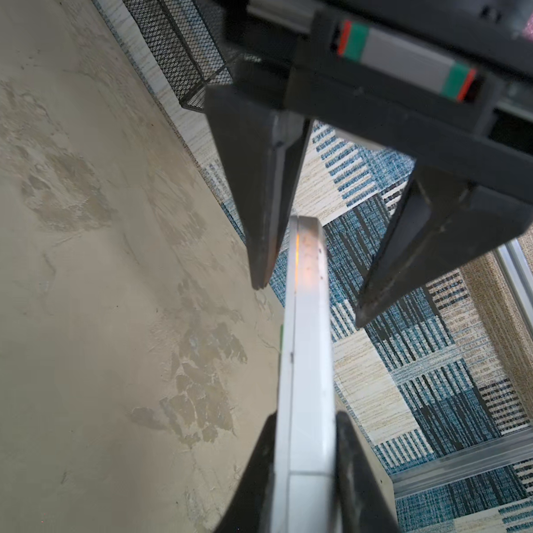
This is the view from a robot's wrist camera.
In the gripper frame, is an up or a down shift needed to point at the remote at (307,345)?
up
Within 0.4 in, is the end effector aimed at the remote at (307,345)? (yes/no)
no
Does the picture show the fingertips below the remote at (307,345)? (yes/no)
yes
